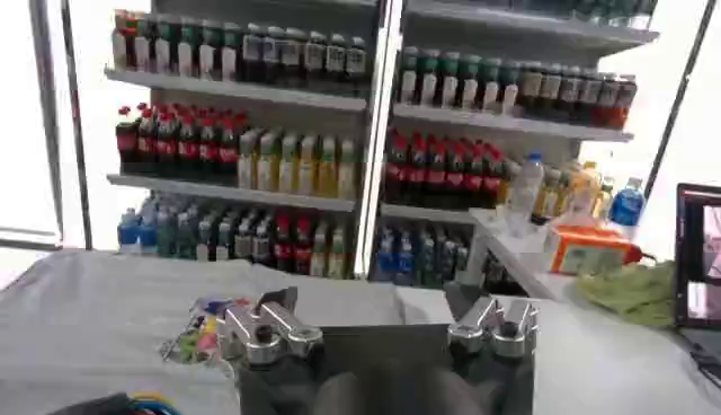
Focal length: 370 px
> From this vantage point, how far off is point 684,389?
0.48 m
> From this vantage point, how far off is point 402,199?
1.38 m
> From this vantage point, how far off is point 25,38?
1.80 m
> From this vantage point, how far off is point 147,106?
1.41 m
